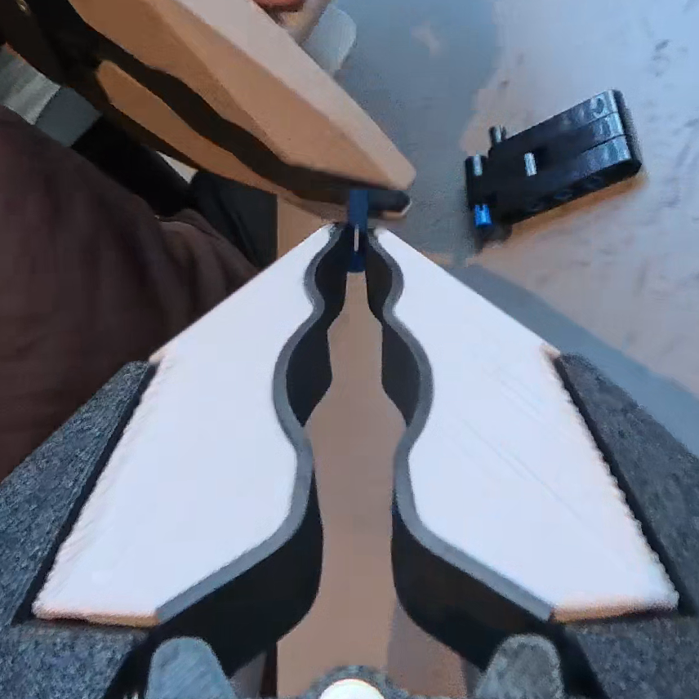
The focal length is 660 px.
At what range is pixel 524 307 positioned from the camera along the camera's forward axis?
173 millimetres

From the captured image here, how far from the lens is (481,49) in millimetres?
212

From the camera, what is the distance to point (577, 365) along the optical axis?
0.314 feet

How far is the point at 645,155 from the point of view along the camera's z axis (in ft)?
0.533

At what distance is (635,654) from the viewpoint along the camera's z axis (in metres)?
0.063

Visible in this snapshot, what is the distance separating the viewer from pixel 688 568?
0.069 m

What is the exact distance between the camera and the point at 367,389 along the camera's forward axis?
0.199 meters

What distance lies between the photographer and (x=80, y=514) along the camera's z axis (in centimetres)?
7.5

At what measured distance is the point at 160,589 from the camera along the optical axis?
0.068 meters
